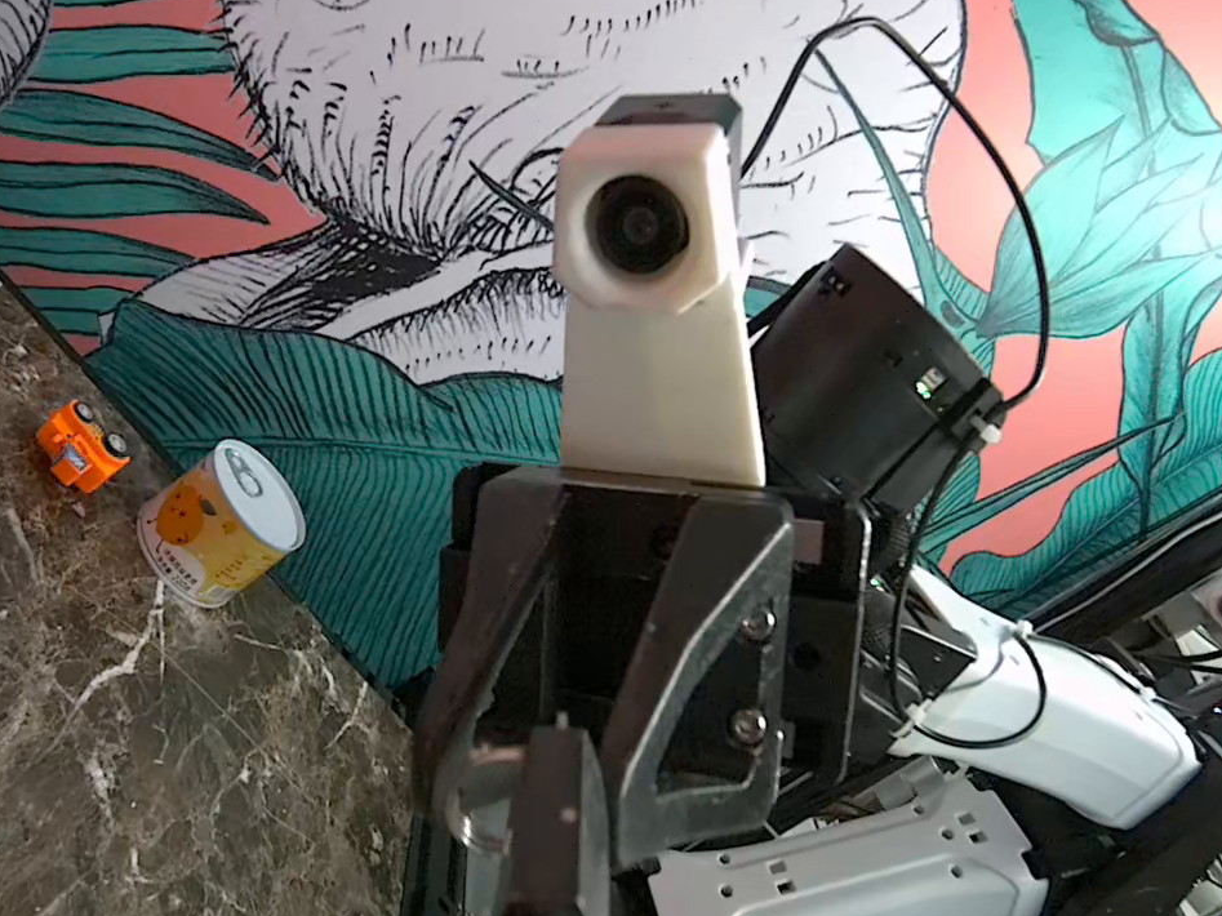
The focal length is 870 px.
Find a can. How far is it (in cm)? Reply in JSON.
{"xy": [222, 521], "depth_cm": 49.8}
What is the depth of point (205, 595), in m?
0.520
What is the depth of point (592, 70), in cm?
58.5
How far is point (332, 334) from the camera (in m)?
0.641
